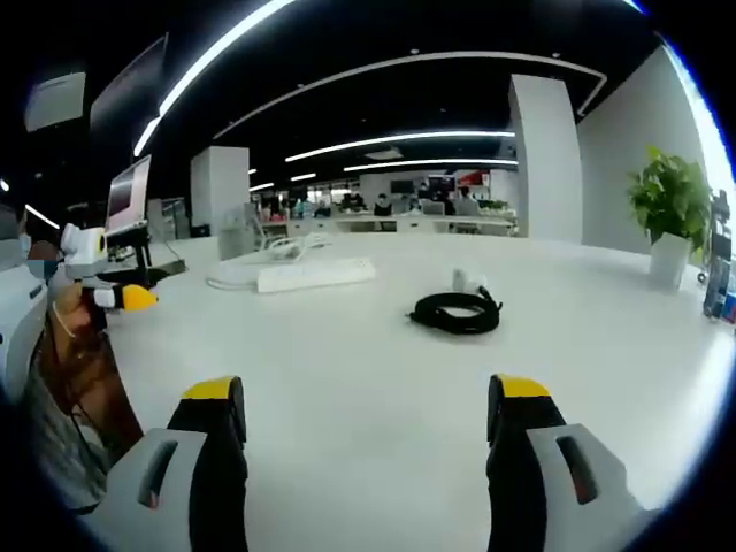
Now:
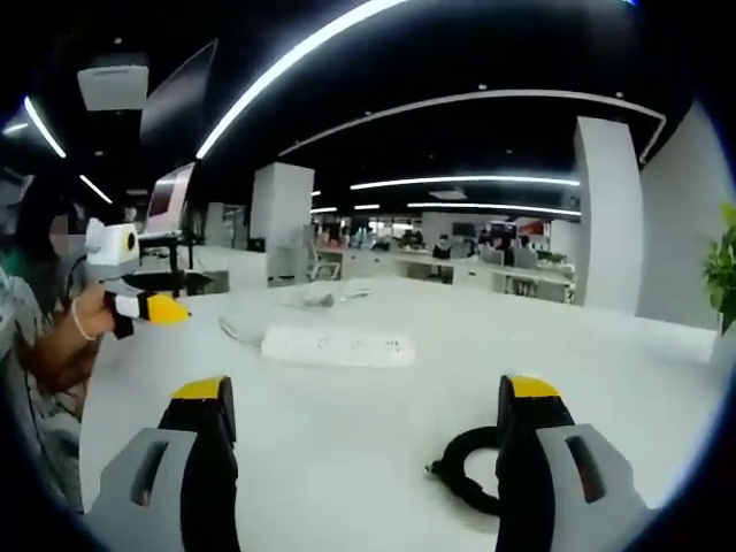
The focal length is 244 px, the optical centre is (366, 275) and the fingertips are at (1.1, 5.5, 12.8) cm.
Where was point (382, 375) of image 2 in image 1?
[356, 285]
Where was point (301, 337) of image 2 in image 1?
[287, 271]
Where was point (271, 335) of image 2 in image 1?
[263, 274]
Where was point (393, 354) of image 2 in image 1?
[362, 270]
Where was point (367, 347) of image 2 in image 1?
[341, 267]
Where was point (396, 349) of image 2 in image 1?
[363, 266]
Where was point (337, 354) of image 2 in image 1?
[319, 276]
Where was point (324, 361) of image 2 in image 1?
[308, 284]
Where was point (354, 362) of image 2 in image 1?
[333, 281]
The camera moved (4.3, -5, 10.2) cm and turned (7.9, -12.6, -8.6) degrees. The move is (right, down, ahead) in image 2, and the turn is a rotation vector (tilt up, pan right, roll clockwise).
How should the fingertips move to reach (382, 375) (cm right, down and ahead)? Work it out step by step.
In image 1: (356, 285)
Lens distortion: too large to triangulate
Estimated depth ~ 28.6 cm
Right of the camera ~ 2.0 cm
Down from the camera ~ 12.5 cm
Offset = (right, down, depth) - fingertips = (2.0, 12.5, 28.6) - (1.1, 5.5, 12.8) = (0.9, 7.0, 15.8) cm
Between the fingers? no
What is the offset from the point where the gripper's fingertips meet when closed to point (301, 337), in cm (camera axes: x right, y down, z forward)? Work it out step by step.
In image 1: (287, 271)
Lens distortion: small
Corrected for the turn = (287, 271) rotated by (-7.9, 12.6, 8.6) degrees = (342, 297)
Parallax in x = 342 - 301 = 41 px
Pixels from centre = 342 - 366 = -24 px
Depth = (focal length * move right - pixels from centre * move ahead) / parallax = (244 * 4.3 - (-24) * 10.2) / 41 = (1049.2 - (-244.8)) / 41 = 1294 / 41 = 31.6 cm
Right of the camera ~ -8.8 cm
Down from the camera ~ 8.5 cm
Offset = (right, down, depth) - fingertips = (-8.8, 8.5, 31.6) - (1.1, 5.5, 12.8) = (-9.9, 3.0, 18.8) cm
Between the fingers? no
